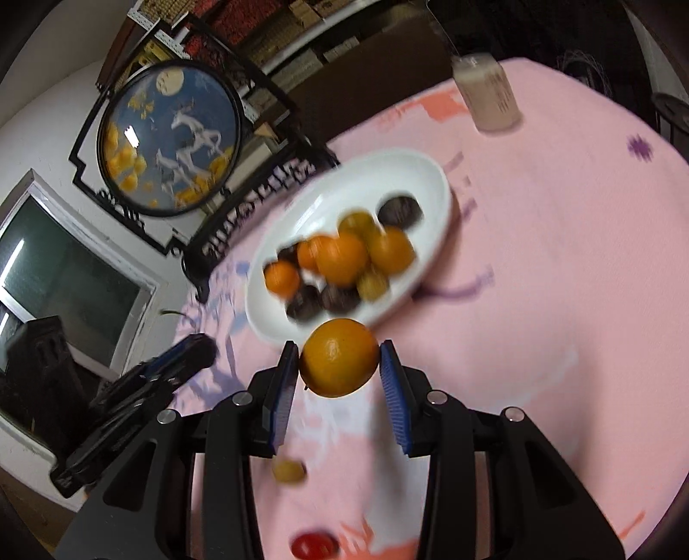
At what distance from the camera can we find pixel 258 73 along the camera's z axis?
318 millimetres

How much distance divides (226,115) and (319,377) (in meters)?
0.45

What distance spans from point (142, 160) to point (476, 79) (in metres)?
0.53

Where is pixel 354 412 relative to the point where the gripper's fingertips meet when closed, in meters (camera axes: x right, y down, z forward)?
(0.009, 0.061, 0.052)

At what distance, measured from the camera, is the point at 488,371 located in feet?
0.46

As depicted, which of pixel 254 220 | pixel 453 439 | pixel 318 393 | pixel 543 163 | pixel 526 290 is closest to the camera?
pixel 453 439

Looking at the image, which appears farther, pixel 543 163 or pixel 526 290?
pixel 543 163

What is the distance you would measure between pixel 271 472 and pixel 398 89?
1154 millimetres

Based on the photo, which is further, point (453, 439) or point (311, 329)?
point (311, 329)

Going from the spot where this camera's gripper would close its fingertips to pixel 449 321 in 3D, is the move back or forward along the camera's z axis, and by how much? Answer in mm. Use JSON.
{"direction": "forward", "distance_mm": 46}

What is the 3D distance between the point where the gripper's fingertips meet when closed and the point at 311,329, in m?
0.12

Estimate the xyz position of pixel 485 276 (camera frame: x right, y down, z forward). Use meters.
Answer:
(0.105, -0.004, 0.173)

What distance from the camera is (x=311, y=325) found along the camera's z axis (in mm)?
249

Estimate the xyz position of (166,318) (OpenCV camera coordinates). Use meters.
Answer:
(-0.907, 0.195, 1.157)

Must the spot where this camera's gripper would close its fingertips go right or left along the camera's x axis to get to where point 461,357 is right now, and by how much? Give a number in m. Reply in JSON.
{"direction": "right", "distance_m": 0.078}

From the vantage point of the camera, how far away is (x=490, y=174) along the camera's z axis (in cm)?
21.4

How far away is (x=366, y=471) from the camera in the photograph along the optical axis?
148mm

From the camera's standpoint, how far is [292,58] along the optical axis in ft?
2.62

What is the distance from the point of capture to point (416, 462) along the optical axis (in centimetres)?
13.3

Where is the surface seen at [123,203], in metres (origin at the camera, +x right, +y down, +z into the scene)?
(-0.433, -0.154, 0.378)

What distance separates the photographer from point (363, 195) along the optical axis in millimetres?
316

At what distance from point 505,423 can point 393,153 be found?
0.29m

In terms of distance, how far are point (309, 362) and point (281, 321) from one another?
16.2 cm

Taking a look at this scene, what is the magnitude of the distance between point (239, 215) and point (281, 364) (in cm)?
45.0

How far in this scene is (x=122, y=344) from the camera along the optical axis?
3.236ft

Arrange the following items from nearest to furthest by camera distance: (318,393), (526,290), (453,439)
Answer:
(453,439) < (318,393) < (526,290)

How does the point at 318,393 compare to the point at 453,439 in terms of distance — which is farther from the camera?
the point at 318,393
